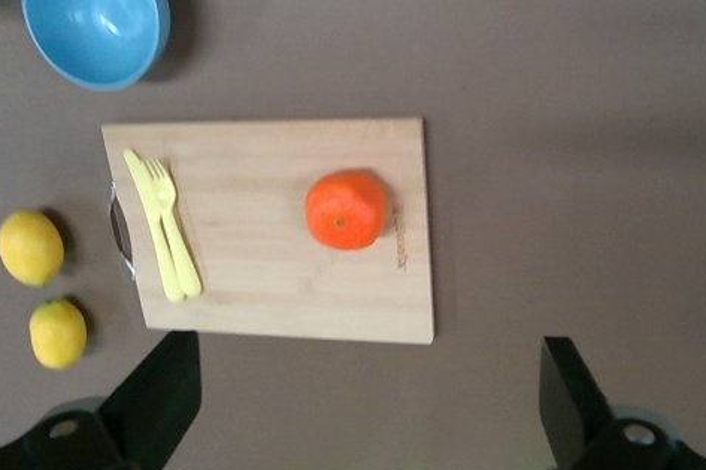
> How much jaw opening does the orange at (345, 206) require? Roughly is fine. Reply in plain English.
7 centimeters wide.
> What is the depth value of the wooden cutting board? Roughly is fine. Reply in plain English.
The camera is 58 centimeters from the wooden cutting board.
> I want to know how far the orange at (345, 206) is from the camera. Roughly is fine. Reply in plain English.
Somewhere near 51 centimeters.
